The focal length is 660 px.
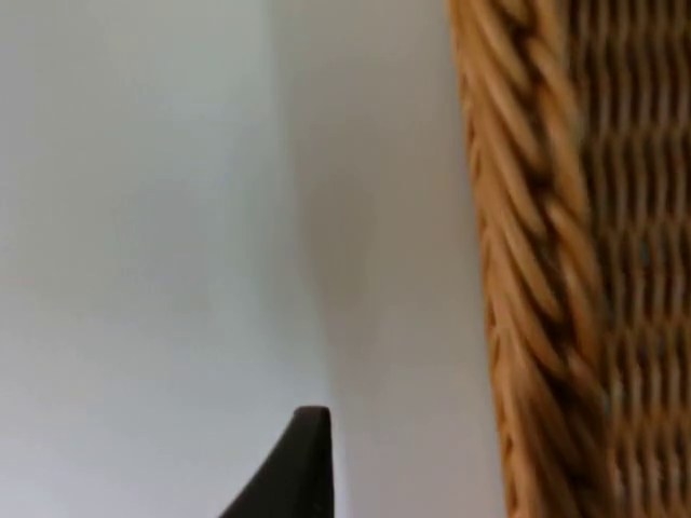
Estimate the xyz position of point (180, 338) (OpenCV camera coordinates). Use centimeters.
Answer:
(-4.0, 1.6, 15.9)

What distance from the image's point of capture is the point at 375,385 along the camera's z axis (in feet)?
0.563

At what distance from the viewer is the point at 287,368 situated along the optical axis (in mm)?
166

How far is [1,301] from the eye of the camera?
0.150m

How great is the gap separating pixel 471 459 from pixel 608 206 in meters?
0.076

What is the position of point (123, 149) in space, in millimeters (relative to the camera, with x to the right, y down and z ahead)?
(-52, -28, 154)

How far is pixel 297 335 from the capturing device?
166mm

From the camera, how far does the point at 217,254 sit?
0.526 feet

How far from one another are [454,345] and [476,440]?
2.7 centimetres

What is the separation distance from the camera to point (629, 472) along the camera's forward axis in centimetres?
17.8

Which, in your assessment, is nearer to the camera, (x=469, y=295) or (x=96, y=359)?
(x=96, y=359)

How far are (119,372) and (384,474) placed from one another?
2.82 inches

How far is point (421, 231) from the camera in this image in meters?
0.172

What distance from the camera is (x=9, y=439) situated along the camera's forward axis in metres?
0.152

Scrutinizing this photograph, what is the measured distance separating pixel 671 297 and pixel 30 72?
167 mm

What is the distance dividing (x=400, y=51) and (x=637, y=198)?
7.2 centimetres

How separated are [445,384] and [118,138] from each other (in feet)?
0.335

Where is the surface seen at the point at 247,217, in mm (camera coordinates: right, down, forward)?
(-25, -13, 161)

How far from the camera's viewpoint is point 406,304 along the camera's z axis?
0.565 feet

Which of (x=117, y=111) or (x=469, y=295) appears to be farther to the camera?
(x=469, y=295)
